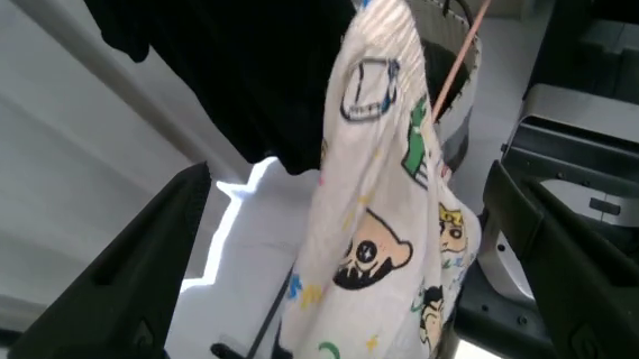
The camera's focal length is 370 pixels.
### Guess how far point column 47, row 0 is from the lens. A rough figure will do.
Measured from the camera, point column 47, row 0 is 75cm away.

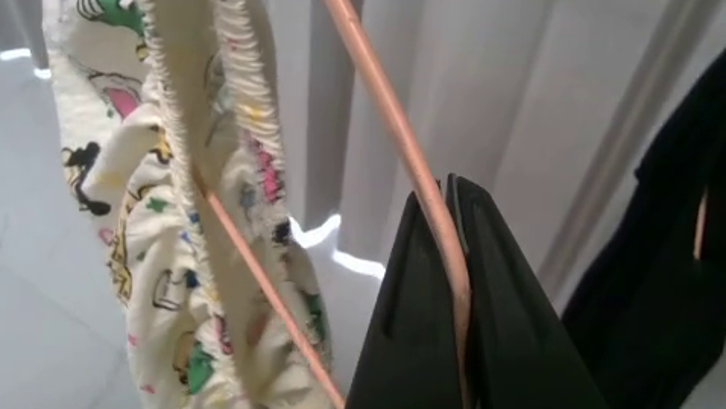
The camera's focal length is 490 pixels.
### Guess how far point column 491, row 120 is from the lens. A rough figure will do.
Measured from the camera, point column 491, row 120 is 96cm away.

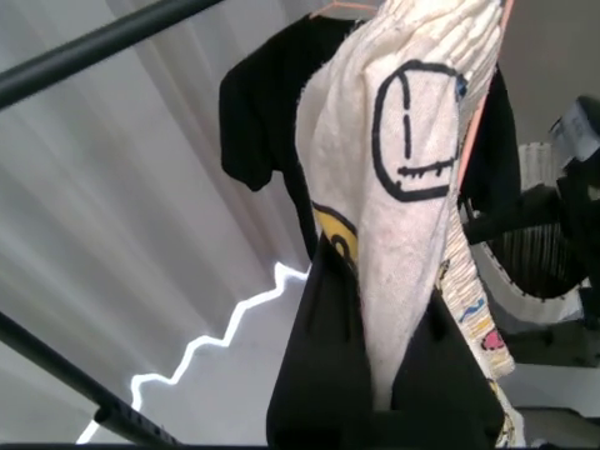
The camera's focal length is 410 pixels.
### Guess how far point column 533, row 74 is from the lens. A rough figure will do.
Measured from the camera, point column 533, row 74 is 150cm away.

